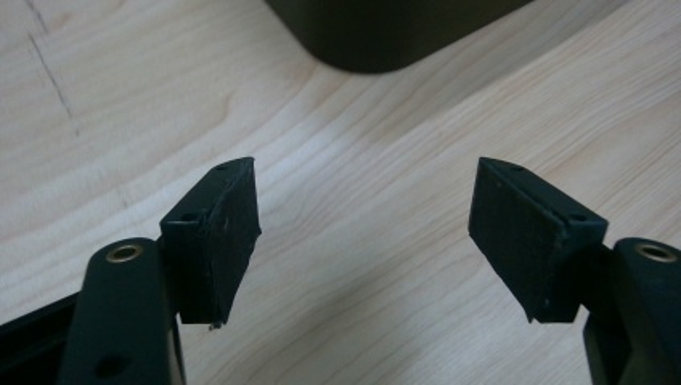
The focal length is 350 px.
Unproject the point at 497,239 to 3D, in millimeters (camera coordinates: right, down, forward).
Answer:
(42, 13, 94)

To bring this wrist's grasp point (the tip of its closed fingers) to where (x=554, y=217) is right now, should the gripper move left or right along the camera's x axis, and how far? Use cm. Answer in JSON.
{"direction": "right", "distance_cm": 3.6}

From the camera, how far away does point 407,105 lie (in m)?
0.18

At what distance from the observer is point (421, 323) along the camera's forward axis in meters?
0.14

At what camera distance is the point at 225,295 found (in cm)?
8.1

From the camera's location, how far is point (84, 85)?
17.5 centimetres

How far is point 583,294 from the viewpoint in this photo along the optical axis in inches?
2.89

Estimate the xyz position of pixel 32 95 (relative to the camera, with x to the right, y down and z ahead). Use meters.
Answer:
(-0.152, -0.048, 0.171)

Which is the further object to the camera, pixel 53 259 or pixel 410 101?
pixel 410 101

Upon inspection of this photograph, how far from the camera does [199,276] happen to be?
75mm

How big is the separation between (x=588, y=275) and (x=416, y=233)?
0.280ft

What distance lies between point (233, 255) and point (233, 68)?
0.428 ft

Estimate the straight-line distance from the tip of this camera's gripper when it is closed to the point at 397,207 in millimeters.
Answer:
51

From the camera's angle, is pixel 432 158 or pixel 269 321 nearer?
pixel 269 321

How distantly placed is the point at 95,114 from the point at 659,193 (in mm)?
278

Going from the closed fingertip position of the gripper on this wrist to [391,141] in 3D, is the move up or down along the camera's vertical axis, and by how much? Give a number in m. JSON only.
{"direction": "up", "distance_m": 0.027}

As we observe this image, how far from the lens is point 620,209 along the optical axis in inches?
6.51

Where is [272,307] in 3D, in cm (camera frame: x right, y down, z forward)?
(-2.8, 4.6, 14.1)

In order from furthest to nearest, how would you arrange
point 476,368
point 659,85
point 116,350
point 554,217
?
point 659,85, point 476,368, point 554,217, point 116,350

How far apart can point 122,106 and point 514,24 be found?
0.726 feet

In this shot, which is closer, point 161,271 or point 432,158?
point 161,271

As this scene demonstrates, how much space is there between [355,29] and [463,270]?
11.8cm

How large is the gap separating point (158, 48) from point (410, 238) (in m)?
0.17

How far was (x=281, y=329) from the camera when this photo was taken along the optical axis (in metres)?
0.14

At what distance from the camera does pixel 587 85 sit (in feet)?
0.63

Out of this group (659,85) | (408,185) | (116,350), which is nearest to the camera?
(116,350)

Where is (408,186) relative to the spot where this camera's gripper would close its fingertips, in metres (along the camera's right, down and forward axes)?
(0.022, -0.005, 0.052)
